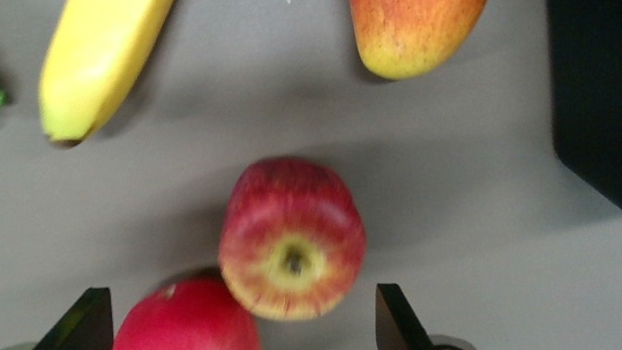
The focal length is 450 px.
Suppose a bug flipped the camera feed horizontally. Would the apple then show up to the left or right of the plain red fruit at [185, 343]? Left.
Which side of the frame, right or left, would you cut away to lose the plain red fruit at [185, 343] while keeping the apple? Left.
